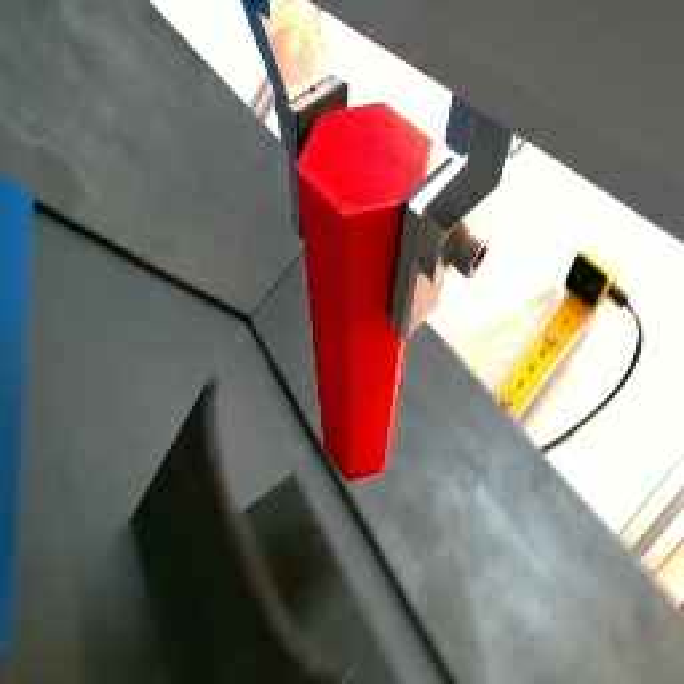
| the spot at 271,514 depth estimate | 27.8 cm |
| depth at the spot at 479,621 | 34.6 cm |
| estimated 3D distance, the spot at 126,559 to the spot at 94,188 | 29.1 cm |
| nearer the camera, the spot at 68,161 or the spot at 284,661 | the spot at 284,661 |
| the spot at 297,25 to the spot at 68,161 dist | 34.1 cm |
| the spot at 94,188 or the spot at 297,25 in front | the spot at 297,25 |
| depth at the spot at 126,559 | 20.4 cm |
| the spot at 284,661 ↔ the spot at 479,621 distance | 25.4 cm |
